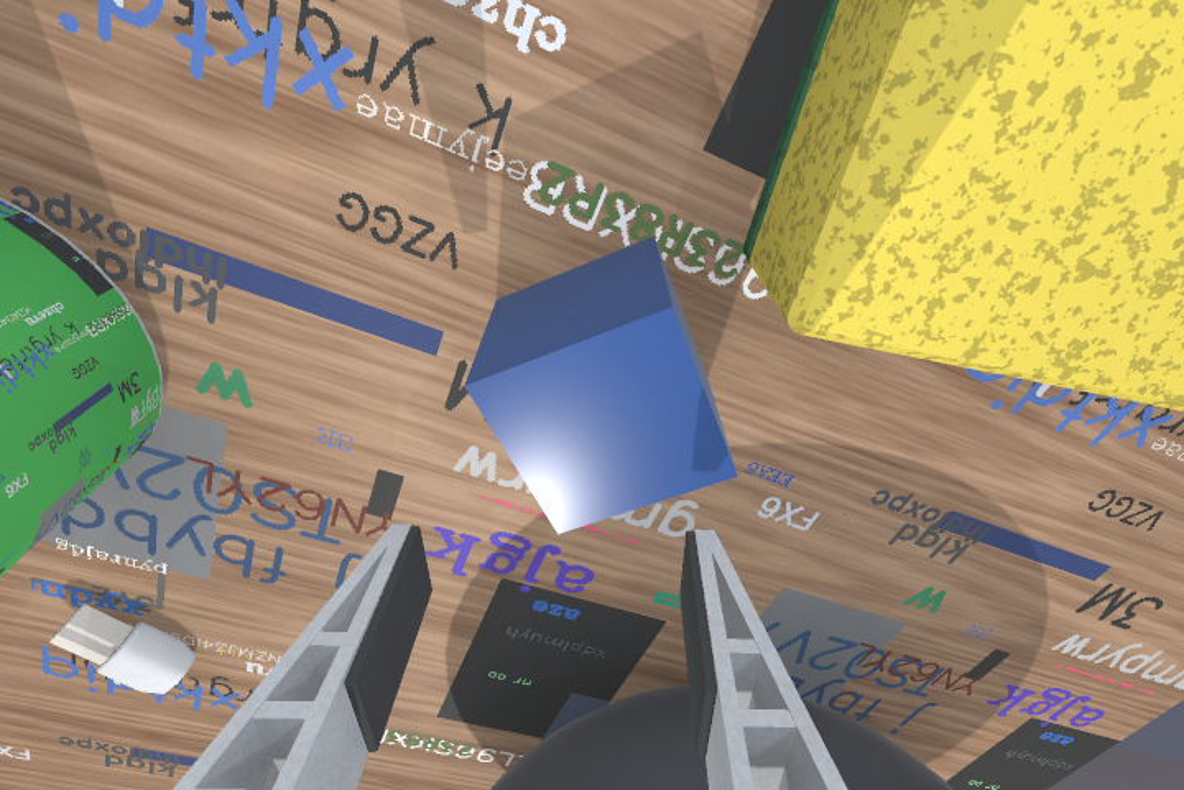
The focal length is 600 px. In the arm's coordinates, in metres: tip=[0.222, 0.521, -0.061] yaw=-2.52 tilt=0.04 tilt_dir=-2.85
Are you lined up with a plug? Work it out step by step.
Plug: pixel (125, 650)
Going straight down, the gripper lands at: (559, 501)
Error right in the image ≈ -0.132 m
Error up in the image ≈ -0.081 m
Image right, in the arm's axes = (cos(yaw), sin(yaw)) = (cos(-2.52), sin(-2.52)) = (-0.813, -0.582)
Image up, in the arm's axes = (-sin(yaw), cos(yaw)) = (0.582, -0.813)
Move = error right * image right + error up * image up = -0.132 * (-0.813, -0.582) + (-0.081) * (0.582, -0.813) = (0.060, 0.143) m
Goal = tip + move = (0.222, 0.521) + (0.060, 0.143) = (0.282, 0.664) m
Length of the move = sqrt(0.060^2 + 0.143^2) = 0.155 m
Lined up (within 0.02 m)? 0.155 >= 0.02, so no
